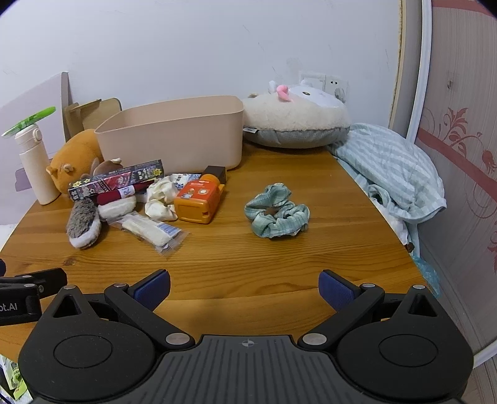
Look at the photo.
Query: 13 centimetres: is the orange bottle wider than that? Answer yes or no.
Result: no
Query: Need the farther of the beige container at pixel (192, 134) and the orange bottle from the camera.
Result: That's the beige container.
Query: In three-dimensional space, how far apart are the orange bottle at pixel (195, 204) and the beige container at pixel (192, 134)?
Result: Approximately 14 centimetres.
